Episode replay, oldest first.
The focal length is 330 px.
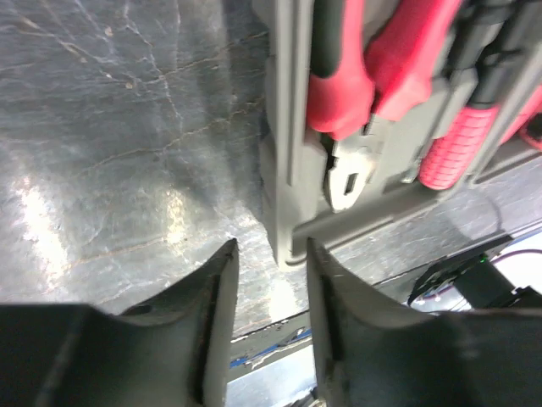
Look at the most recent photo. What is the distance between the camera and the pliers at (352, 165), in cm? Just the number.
13.8
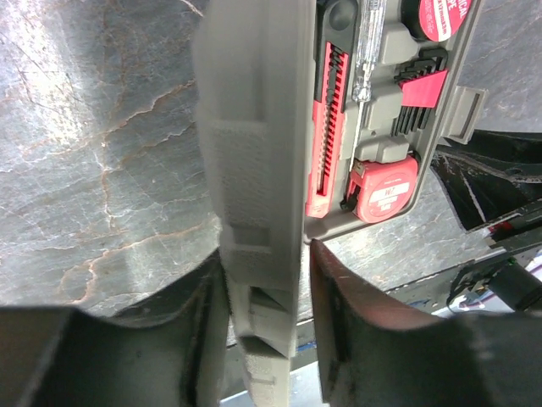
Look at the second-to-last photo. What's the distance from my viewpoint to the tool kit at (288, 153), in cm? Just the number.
11.1
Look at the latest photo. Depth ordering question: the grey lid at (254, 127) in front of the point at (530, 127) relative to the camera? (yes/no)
yes
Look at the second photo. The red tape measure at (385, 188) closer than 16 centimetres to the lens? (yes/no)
no
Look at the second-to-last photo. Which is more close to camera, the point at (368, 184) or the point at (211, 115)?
point at (211, 115)
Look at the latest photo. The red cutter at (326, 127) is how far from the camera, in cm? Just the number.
21.7
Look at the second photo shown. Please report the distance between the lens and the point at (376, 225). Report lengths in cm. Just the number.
34.4
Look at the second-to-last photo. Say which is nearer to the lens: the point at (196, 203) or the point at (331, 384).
point at (331, 384)
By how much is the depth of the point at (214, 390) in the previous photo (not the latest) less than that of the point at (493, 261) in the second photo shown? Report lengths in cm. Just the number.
44.1
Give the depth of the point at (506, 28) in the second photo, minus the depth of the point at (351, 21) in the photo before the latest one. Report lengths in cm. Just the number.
16.9
